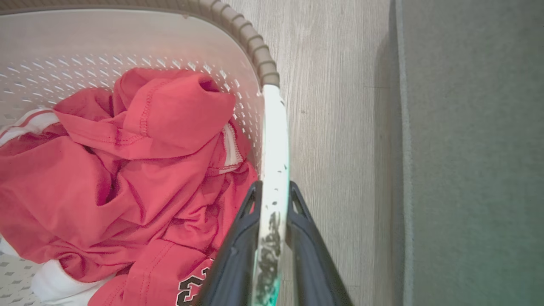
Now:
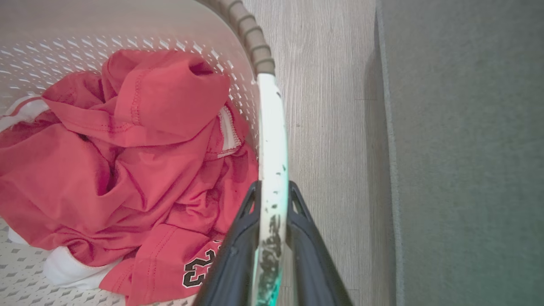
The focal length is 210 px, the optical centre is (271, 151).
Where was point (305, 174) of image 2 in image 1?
[308, 164]
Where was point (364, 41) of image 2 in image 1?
[376, 25]
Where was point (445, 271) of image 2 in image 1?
[465, 271]
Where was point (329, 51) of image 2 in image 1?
[338, 35]
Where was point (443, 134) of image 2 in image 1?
[473, 116]
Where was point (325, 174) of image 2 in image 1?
[329, 164]
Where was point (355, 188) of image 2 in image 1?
[361, 180]
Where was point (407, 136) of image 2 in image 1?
[426, 121]
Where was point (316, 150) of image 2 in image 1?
[321, 139]
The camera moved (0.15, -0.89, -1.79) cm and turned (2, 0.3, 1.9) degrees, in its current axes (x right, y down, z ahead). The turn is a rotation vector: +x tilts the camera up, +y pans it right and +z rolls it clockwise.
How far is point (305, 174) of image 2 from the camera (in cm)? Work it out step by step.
Match in image 1: (308, 164)
Lens distortion: small
With the camera's turn undone = (308, 164) rotated by (-2, -0.3, -1.9) degrees = (307, 170)
Disparity in y = 170 - 174 = -4 px, too small to triangulate
Depth ≈ 35.9 cm
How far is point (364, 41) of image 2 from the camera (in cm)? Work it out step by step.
Match in image 1: (376, 25)
Lens distortion: small
With the camera's turn undone = (376, 25) rotated by (-2, -0.3, -1.9) degrees = (369, 32)
Disparity in y = 32 - 41 = -9 px, too small to triangulate
Depth ≈ 40.9 cm
